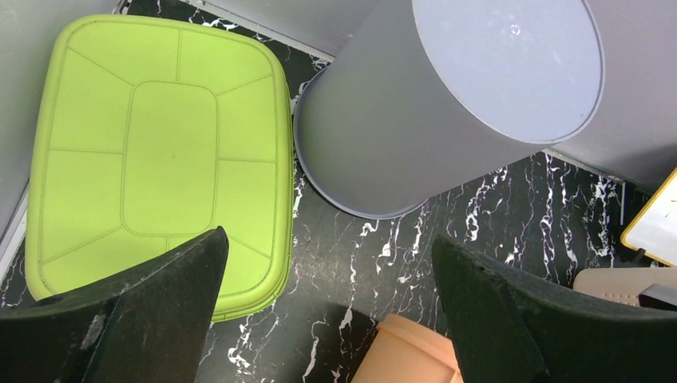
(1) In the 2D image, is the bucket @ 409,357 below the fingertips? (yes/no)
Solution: Yes.
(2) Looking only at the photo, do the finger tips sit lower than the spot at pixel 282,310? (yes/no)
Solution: No.
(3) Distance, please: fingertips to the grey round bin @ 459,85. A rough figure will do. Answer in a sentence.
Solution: The gap from the gripper tips to the grey round bin @ 459,85 is around 16 centimeters.
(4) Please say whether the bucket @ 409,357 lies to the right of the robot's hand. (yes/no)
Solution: Yes
